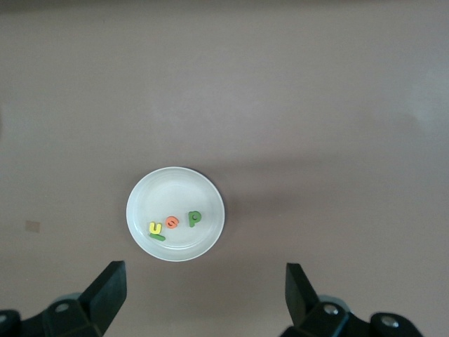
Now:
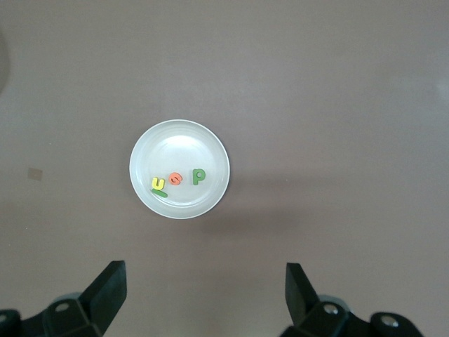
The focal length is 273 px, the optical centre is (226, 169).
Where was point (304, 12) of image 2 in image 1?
[286, 55]
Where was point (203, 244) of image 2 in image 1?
[203, 282]
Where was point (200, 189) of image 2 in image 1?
[196, 230]
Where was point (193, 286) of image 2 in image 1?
[196, 323]
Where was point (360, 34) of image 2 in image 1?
[340, 74]
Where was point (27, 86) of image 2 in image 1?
[20, 142]
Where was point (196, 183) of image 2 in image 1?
[192, 225]
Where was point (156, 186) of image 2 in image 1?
[154, 230]
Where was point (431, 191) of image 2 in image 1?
[418, 216]
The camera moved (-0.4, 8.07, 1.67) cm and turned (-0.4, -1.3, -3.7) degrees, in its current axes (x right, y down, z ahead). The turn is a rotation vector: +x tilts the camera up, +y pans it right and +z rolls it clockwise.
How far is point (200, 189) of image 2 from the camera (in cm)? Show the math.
Match in image 1: (196, 230)
Lens distortion: small
Corrected for the turn = (196, 230) rotated by (0.4, 1.3, 3.7) degrees = (198, 226)
Shift in y = 226 - 189 = 37 px
Pixels from centre = 226 - 169 = 57 px
Depth = (focal length * move down - pixels from centre * move ahead) / shift = (273 * 8.07 - 57 * 1.67) / 37 = (2203.11 - 95.19) / 37 = 2107.92 / 37 = 57.0 cm
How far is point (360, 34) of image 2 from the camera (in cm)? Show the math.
Match in image 1: (340, 74)
Lens distortion: small
Corrected for the turn = (340, 74) rotated by (0.4, 1.3, 3.7) degrees = (354, 79)
Shift in y = 79 - 34 = 45 px
Pixels from centre = 79 - 169 = -90 px
Depth = (focal length * move down - pixels from centre * move ahead) / shift = (273 * 8.07 - (-90) * 1.67) / 45 = (2203.11 - (-150.3)) / 45 = 2353.41 / 45 = 52.3 cm
